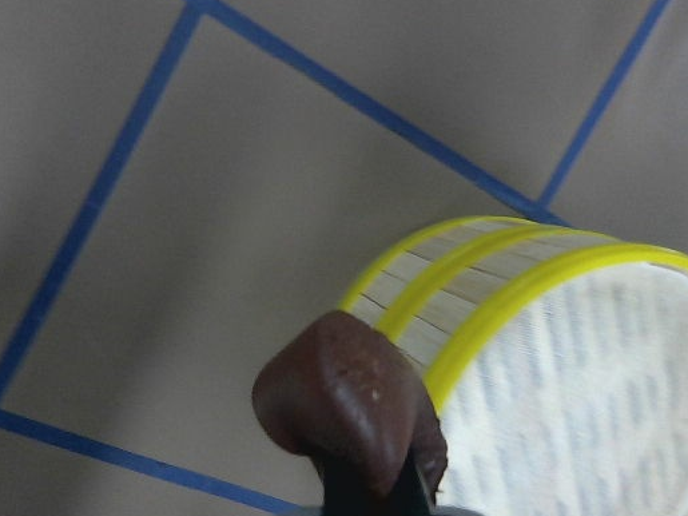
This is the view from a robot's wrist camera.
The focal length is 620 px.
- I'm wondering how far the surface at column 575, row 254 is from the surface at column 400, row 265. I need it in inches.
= 4.0
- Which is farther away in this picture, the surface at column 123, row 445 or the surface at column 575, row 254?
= surface at column 123, row 445
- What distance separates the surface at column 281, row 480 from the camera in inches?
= 15.0
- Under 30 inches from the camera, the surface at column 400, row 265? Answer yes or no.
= yes
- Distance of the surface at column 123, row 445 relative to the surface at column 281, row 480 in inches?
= 3.9
